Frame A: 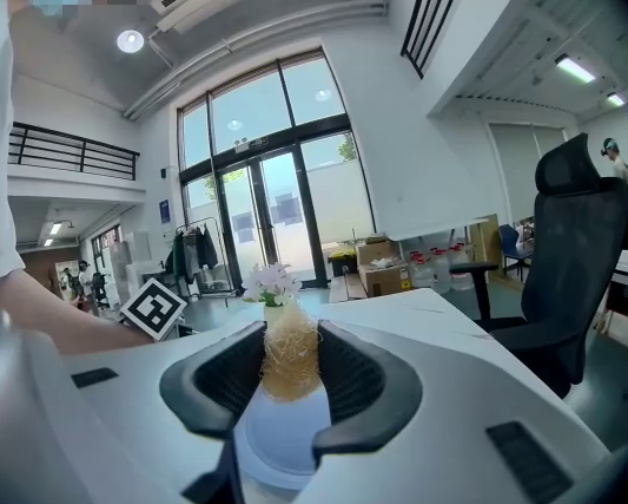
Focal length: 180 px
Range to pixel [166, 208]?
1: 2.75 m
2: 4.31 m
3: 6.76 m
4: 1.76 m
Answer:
1: 2.75 m
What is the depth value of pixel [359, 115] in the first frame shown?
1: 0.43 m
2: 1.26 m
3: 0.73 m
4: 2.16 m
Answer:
4: 2.16 m
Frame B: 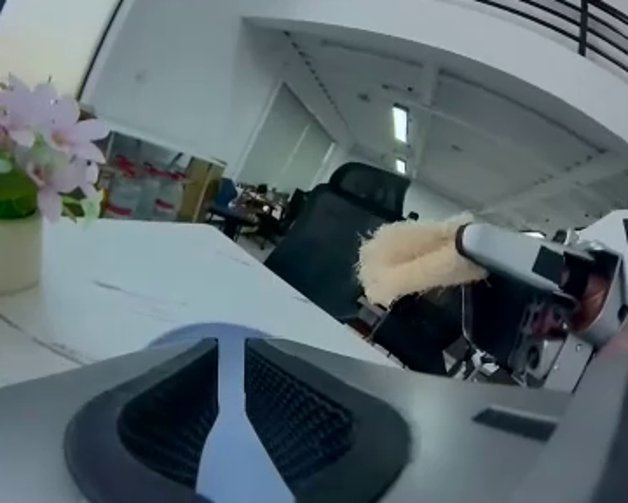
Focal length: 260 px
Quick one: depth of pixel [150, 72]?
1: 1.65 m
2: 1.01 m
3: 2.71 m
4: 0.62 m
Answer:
1: 1.65 m
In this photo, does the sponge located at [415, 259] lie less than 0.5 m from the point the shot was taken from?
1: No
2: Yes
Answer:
2: Yes
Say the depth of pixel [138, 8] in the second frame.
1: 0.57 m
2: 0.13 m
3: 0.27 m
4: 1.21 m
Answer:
4: 1.21 m
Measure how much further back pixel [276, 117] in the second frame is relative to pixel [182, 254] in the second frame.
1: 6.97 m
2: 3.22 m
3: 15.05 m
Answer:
2: 3.22 m
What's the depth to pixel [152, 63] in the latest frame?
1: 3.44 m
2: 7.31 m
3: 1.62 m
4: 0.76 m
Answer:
3: 1.62 m
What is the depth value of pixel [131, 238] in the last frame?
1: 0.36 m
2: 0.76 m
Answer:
1: 0.36 m
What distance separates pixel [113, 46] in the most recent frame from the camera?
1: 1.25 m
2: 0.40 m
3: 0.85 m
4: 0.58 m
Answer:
1: 1.25 m
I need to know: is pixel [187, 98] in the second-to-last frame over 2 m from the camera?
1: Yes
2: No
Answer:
1: Yes
